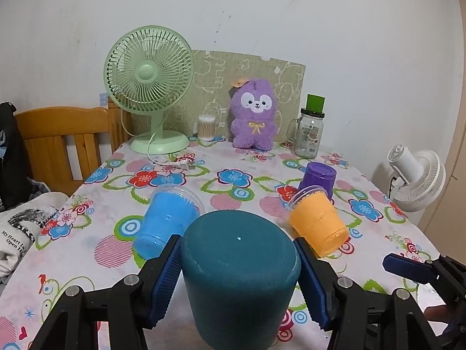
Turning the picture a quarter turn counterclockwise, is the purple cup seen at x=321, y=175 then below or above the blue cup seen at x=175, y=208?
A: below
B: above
B: above
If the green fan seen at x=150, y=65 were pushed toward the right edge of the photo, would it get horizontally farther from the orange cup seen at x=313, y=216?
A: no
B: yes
A: no
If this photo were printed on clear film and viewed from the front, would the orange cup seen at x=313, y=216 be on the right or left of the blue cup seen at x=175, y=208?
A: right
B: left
A: right
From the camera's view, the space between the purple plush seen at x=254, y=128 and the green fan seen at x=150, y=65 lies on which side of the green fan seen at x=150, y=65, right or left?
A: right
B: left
A: right
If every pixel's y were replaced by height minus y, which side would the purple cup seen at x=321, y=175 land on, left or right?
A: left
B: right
B: right
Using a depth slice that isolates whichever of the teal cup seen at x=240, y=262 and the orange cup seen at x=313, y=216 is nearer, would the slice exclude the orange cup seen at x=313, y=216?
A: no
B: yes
B: yes
